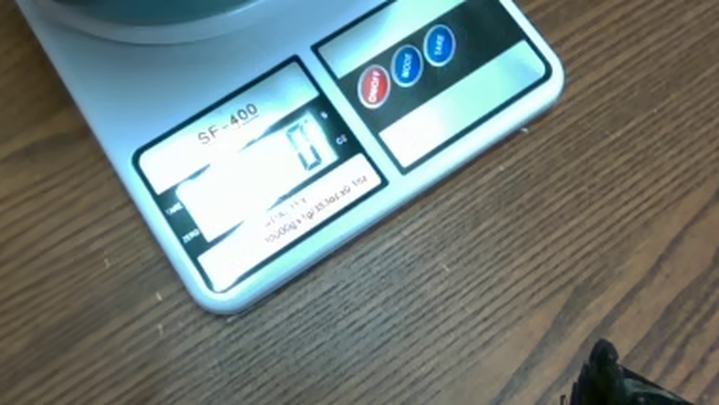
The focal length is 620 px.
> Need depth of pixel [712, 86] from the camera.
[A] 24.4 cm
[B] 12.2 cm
A
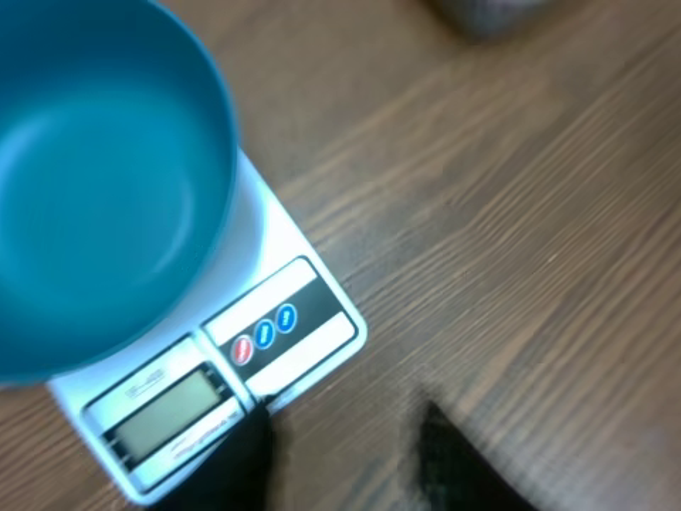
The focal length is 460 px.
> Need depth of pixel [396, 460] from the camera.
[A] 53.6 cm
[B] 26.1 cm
B
